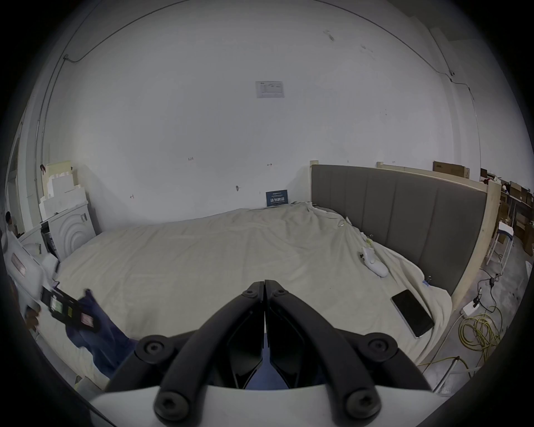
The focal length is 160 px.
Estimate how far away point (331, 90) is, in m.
1.053
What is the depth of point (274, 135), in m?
1.126
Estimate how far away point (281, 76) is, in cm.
97.1
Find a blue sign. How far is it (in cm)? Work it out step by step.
Pixel: (275, 198)
Edges: (266, 199), (287, 196)
Size in pixels = sqrt((287 - 266)^2 + (199 - 196)^2) = 21 px
True size: about 17.6 cm
Depth = focal length * true size / size in pixels = 160 * 17.6 / 21 = 134.1 cm
